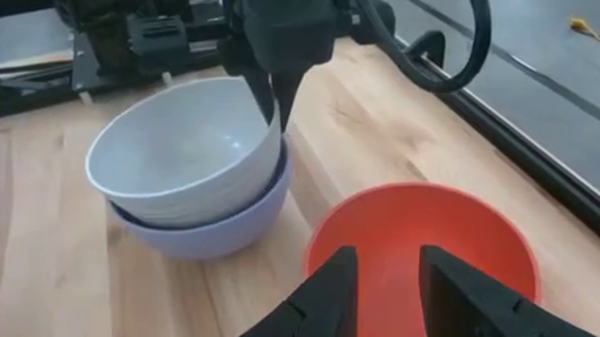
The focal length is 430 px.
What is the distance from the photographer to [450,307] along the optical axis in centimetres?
7.8

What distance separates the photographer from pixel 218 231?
0.320 metres

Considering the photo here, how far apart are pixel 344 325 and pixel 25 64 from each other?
0.766m

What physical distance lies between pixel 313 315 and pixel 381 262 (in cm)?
28.6

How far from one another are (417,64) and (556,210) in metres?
0.277

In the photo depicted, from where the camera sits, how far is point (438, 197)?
319 mm

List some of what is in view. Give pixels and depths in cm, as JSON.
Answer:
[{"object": "pale lavender bowl", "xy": [207, 227], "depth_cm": 31.4}, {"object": "black frame rail", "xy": [558, 173], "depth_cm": 39.1}, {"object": "white bowl", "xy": [179, 145], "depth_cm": 39.2}]

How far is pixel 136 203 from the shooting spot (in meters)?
0.302

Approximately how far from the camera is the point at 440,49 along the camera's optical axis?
60.8 centimetres

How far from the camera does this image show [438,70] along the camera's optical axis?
0.554 meters

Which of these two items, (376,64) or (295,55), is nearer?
(295,55)

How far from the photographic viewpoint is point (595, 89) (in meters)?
1.954

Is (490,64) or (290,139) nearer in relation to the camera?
(290,139)

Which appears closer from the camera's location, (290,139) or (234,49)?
(234,49)

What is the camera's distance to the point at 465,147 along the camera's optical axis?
0.457m

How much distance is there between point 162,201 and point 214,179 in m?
0.037

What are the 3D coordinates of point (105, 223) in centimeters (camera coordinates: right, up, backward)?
(-18.5, -5.3, -43.2)

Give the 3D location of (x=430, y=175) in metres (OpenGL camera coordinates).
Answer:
(0.135, -0.007, -0.431)
